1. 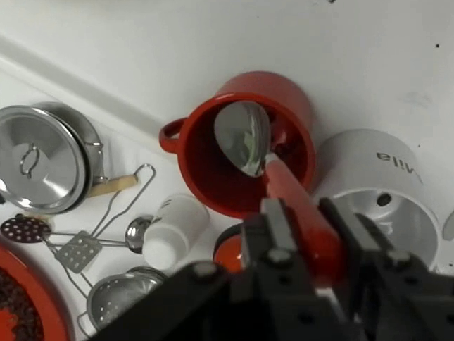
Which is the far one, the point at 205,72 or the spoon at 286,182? the point at 205,72
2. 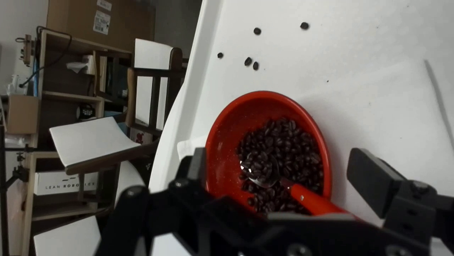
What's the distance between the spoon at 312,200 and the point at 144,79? 94.1 cm
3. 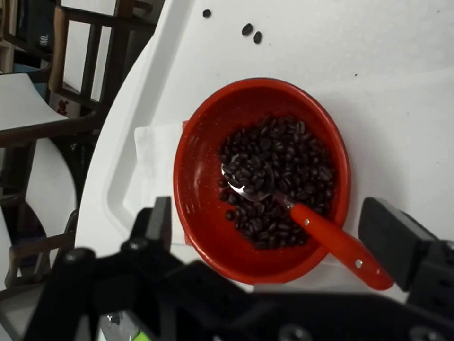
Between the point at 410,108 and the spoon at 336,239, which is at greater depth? the point at 410,108
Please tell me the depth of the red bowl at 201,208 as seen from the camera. 33.4 cm
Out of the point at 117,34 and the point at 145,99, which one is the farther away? the point at 117,34
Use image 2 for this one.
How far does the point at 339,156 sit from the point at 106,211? 153.0 cm
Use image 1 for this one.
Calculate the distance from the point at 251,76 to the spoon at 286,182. 18.5 cm
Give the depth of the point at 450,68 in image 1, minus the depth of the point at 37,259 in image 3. -80.5 cm
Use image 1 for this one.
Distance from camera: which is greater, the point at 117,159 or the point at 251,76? the point at 117,159
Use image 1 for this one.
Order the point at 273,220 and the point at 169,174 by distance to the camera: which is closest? the point at 273,220
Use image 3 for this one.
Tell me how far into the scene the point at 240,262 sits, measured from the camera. 29.5 cm
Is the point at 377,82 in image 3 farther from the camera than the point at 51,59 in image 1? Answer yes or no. no
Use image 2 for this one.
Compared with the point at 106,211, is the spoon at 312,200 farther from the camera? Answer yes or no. no
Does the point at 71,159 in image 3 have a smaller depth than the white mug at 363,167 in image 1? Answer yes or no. no
